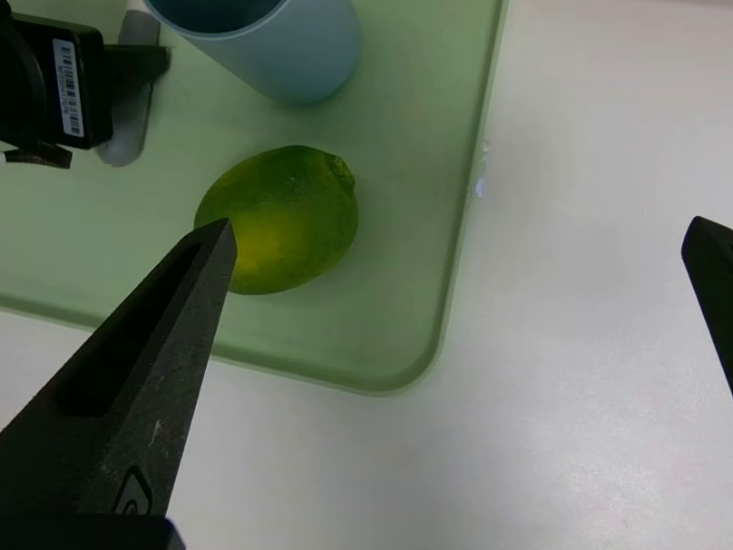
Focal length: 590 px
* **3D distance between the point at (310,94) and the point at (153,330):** 0.24 meters
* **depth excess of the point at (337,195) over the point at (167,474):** 0.19 meters
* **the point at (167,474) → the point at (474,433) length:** 0.24 meters
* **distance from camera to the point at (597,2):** 0.30 meters
